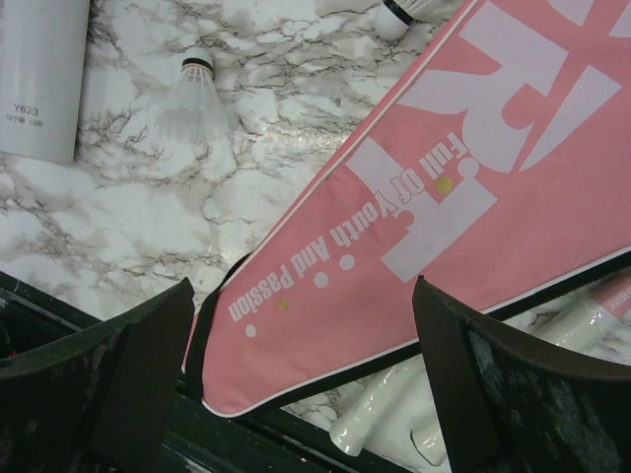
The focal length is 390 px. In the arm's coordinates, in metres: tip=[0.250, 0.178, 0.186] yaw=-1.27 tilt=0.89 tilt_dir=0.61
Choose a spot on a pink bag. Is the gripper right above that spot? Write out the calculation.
Pink bag: at (483, 179)
Where the gripper would land: (378, 259)
Error right in the picture ~ 0.070 m
Error up in the picture ~ 0.053 m
Picture right, in the arm's axes = (cos(yaw), sin(yaw)) = (cos(-1.27), sin(-1.27)) = (0.296, -0.955)
Picture up, in the arm's axes = (-sin(yaw), cos(yaw)) = (0.955, 0.296)
Move = error right * picture right + error up * picture up = 0.070 * (0.296, -0.955) + 0.053 * (0.955, 0.296) = (0.071, -0.051) m
Goal = tip + move = (0.250, 0.178) + (0.071, -0.051) = (0.321, 0.127) m
Distance to move = sqrt(0.071**2 + (-0.051)**2) = 0.087 m
Lined up (within 0.02 m)? 0.087 >= 0.02, so no
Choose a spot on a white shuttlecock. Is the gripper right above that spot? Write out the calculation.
White shuttlecock: at (191, 115)
Where the gripper would land: (378, 259)
Error right in the picture ~ -0.155 m
Error up in the picture ~ 0.117 m
Picture right, in the arm's axes = (cos(yaw), sin(yaw)) = (cos(-1.27), sin(-1.27)) = (0.296, -0.955)
Picture up, in the arm's axes = (-sin(yaw), cos(yaw)) = (0.955, 0.296)
Move = error right * picture right + error up * picture up = -0.155 * (0.296, -0.955) + 0.117 * (0.955, 0.296) = (0.066, 0.183) m
Goal = tip + move = (0.250, 0.178) + (0.066, 0.183) = (0.316, 0.361) m
Distance to move = sqrt(0.066**2 + 0.183**2) = 0.195 m
Lined up (within 0.02 m)? 0.195 >= 0.02, so no
